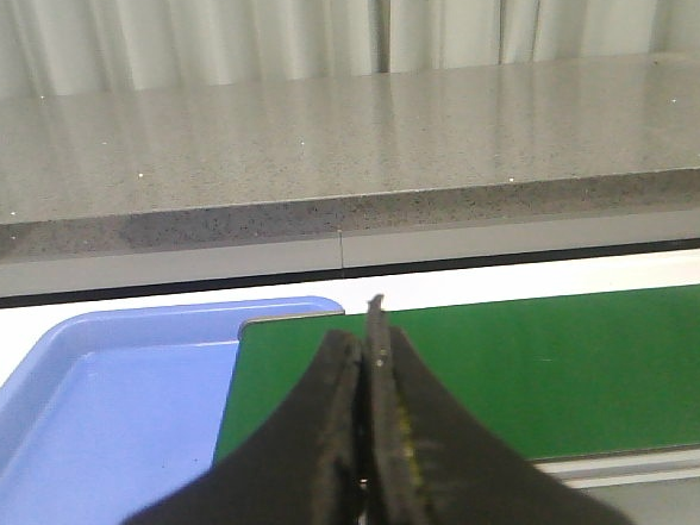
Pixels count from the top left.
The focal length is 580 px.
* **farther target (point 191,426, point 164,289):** point 164,289
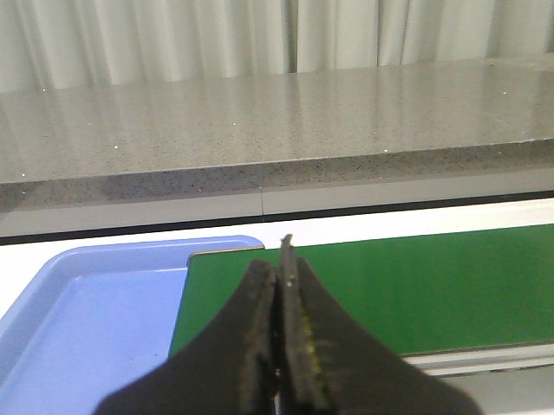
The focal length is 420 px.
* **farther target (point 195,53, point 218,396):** point 195,53
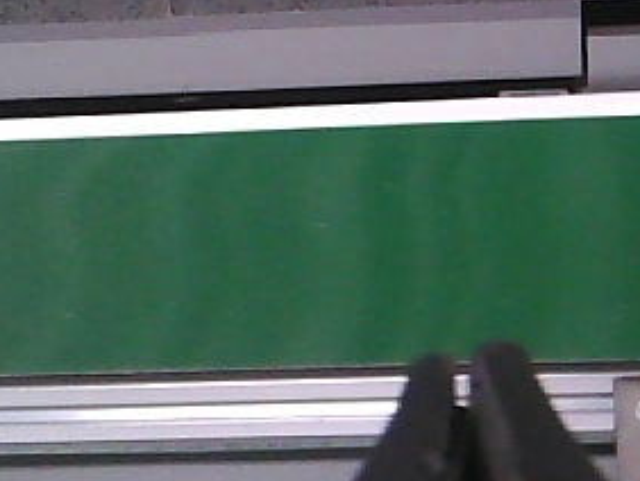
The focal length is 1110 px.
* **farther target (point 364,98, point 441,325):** point 364,98
